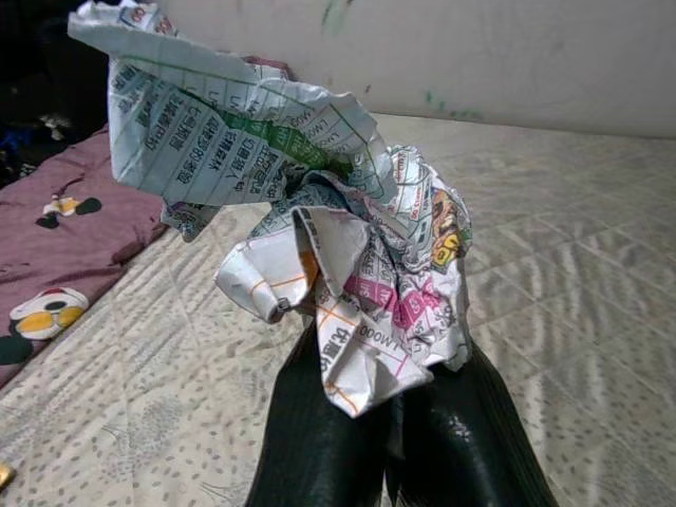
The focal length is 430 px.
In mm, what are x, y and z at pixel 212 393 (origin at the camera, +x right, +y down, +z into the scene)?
(-156, 176, 531)

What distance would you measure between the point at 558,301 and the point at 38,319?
0.76m

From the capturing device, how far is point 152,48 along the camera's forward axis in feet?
0.22

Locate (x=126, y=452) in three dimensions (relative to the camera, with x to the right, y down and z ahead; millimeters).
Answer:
(-235, 223, 475)

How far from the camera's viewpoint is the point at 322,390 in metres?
0.06

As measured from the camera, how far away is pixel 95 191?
92.0 cm

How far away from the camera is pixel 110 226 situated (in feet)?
2.66

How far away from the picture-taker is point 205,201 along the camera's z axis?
0.264ft

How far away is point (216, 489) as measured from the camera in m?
0.44

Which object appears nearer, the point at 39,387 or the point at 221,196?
the point at 221,196

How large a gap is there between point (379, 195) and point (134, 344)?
0.61m

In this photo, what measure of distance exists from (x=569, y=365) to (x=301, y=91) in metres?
0.58

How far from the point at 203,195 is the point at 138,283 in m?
0.70

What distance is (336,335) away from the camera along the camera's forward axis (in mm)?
63

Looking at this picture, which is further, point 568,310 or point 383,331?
point 568,310

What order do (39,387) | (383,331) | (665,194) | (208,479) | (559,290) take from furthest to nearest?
(665,194) → (559,290) → (39,387) → (208,479) → (383,331)

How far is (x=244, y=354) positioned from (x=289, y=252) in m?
0.54

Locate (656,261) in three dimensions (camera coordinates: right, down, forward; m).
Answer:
(0.524, 0.015, 0.703)

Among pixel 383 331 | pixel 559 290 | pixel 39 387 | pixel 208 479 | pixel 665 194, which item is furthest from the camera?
pixel 665 194

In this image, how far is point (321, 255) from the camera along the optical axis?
0.232 feet

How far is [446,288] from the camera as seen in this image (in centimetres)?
7.3

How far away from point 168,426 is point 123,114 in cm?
50.8

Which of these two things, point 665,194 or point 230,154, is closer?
point 230,154
